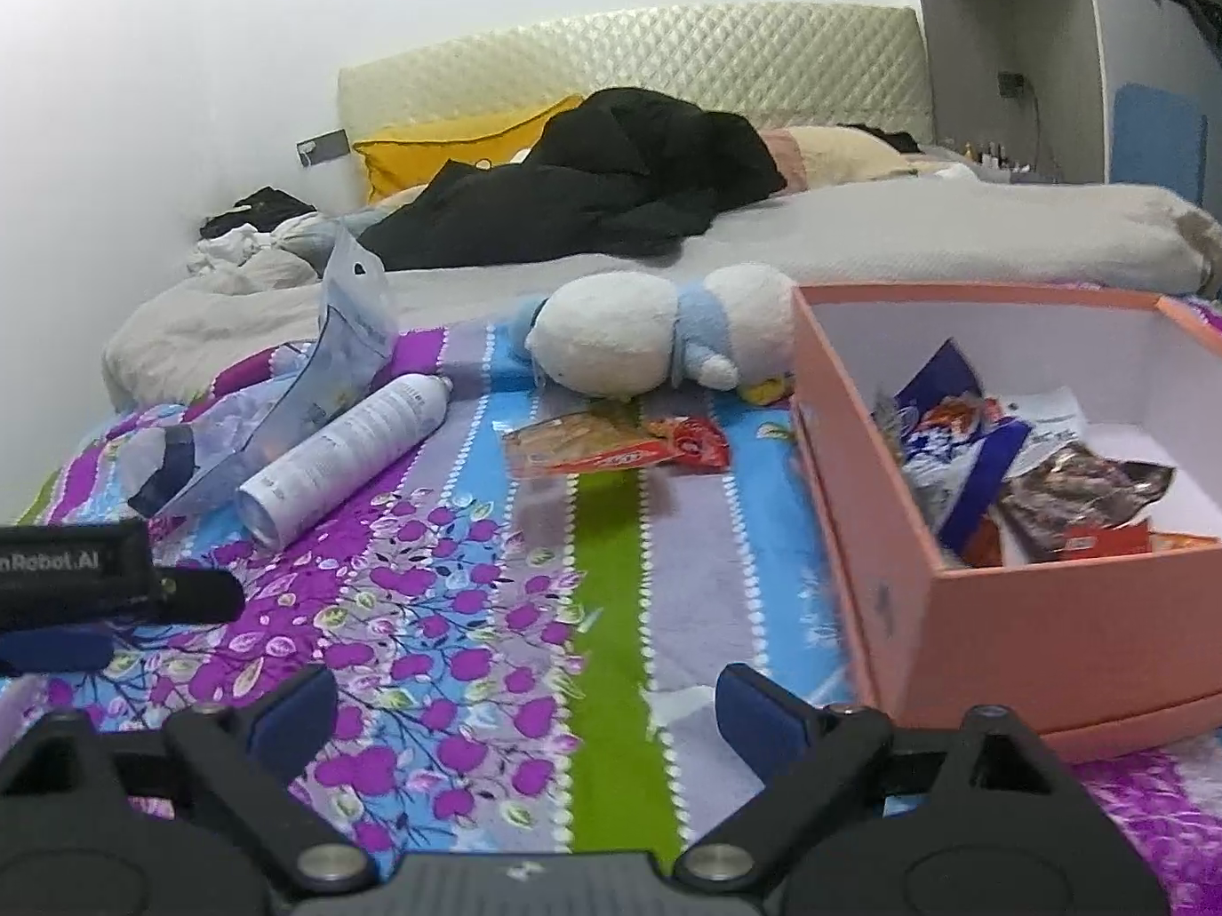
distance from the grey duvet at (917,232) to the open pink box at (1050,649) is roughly 68.7 cm
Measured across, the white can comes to 5.6 cm.
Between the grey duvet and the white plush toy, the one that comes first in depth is the white plush toy.
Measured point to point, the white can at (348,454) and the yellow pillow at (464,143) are 147.7 cm apart.
